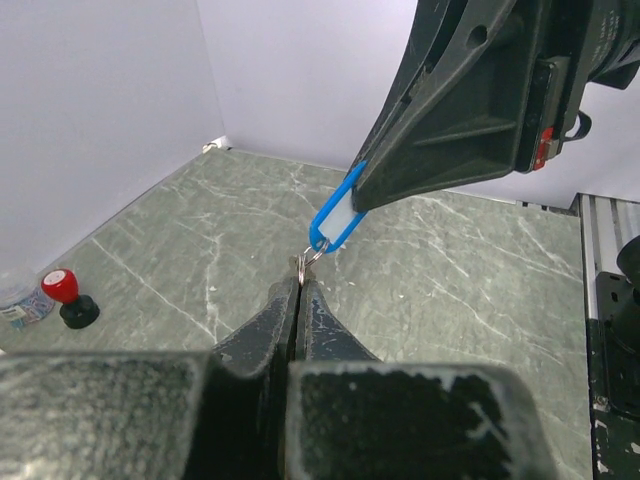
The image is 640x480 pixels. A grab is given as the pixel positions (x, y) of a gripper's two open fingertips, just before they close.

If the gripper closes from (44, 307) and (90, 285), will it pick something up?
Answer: Yes

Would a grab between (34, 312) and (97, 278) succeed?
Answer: Yes

